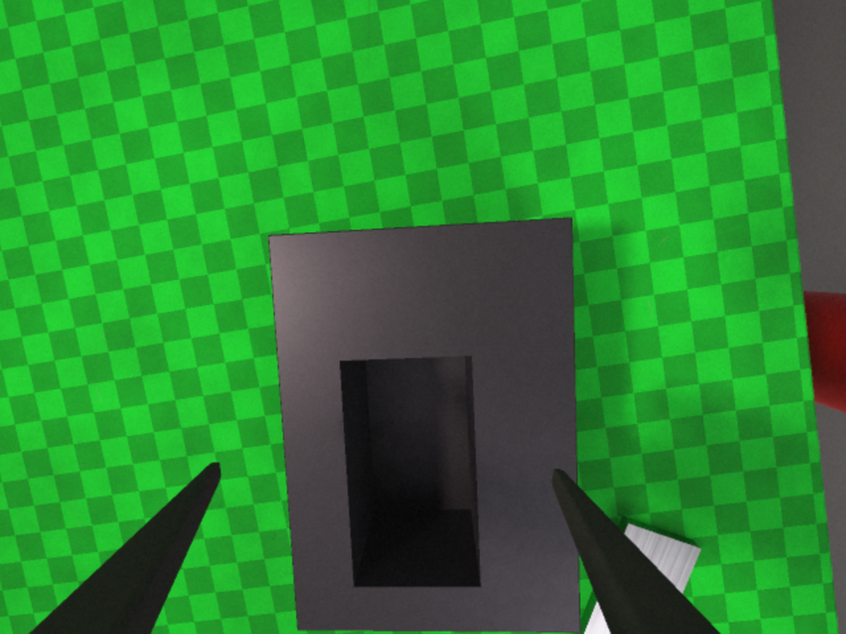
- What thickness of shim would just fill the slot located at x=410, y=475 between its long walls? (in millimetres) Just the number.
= 45
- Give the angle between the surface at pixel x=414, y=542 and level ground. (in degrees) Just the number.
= 90
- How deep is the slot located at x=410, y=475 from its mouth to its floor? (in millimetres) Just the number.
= 58
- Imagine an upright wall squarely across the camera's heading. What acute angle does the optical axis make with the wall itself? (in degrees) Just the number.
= 6
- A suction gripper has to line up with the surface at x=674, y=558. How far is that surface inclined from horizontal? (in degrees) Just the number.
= 0
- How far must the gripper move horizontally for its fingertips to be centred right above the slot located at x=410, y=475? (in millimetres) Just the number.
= 18
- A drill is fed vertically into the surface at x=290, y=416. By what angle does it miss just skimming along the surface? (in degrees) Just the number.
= 89
